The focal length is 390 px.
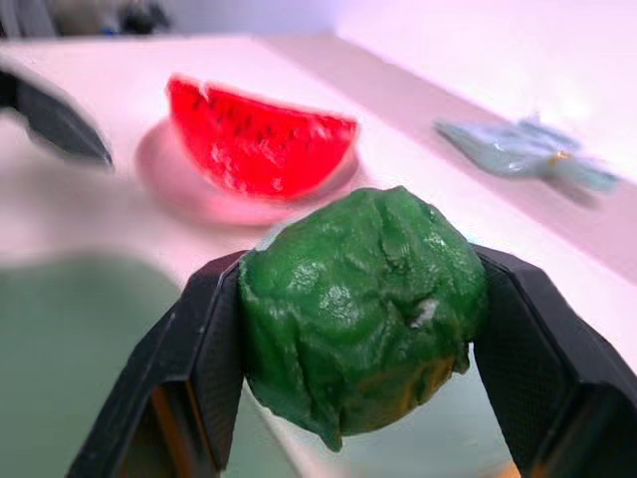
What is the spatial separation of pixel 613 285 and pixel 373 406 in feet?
1.13

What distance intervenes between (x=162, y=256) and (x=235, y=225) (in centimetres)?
6.3

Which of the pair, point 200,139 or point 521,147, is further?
point 521,147

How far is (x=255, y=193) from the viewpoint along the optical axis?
31.9cm

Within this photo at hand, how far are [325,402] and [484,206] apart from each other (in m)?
0.36

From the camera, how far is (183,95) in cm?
32.1

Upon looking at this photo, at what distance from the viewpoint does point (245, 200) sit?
0.34 meters

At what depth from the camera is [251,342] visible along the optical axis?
0.08 metres

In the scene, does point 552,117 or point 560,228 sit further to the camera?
point 552,117

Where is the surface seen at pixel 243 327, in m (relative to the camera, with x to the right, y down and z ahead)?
(-0.014, 0.018, 0.078)

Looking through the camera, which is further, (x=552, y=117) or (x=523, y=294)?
(x=552, y=117)

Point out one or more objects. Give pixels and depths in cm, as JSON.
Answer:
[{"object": "bumpy dark-green vegetable", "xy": [360, 299], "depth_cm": 7.0}]

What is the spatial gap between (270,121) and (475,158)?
261mm

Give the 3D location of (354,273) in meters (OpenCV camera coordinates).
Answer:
(0.008, 0.006, 0.073)

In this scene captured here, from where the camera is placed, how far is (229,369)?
0.07 m

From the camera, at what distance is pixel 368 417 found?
0.249 feet

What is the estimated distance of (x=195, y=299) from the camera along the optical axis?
0.07 metres

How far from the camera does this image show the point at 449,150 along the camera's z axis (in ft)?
1.53
